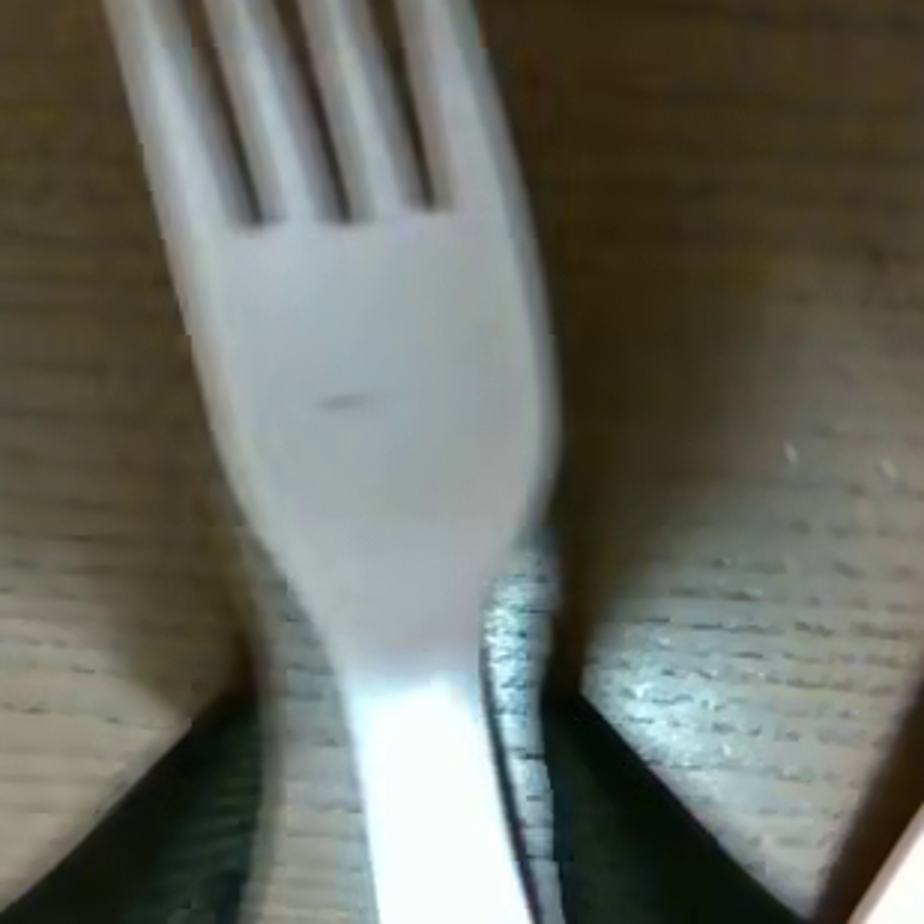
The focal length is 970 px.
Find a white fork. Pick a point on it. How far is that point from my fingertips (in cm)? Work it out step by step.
Where the fingertips would meet: pixel (378, 739), depth ≈ 9.5 cm
White fork: pixel (360, 294), depth ≈ 7.2 cm
Ahead = object depth - fingertip depth = 7.2 - 9.5 = -2.3 cm
Right of the fingertips ≈ -0.1 cm
Down from the fingertips ≈ -4.1 cm
Straight-line distance = √(ahead² + right² + down²) = √((-2.3)² + (-0.1)² + (-4.1)²) = 4.7 cm
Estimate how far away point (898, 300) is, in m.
0.073
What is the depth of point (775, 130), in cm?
6.8
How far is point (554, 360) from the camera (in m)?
0.077
